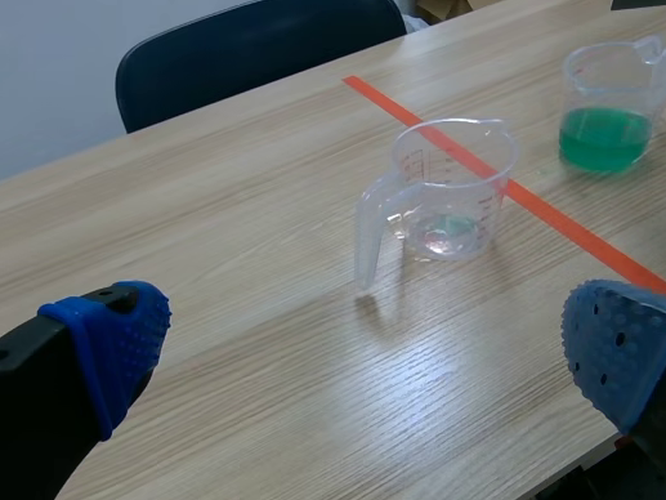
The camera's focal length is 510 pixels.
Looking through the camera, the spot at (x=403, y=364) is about thirty-five centimetres away.
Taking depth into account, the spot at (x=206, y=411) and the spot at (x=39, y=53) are eighty-three centimetres apart.
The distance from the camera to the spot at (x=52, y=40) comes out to ninety-two centimetres.
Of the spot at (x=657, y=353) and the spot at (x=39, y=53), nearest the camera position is the spot at (x=657, y=353).
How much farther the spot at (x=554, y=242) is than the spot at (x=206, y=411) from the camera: seven centimetres.
